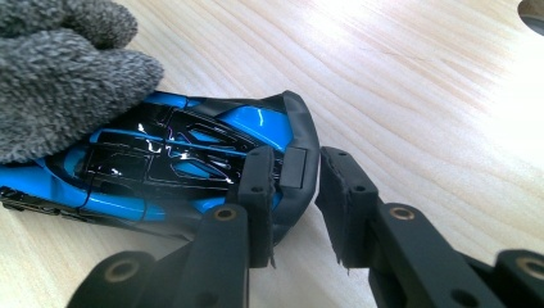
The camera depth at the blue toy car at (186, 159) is 9.8 cm.
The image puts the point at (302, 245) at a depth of 12.7 cm.
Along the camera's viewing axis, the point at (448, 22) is 19.3 cm out.
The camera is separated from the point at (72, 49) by 10.4 cm.
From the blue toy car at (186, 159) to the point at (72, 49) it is 6.1 cm.
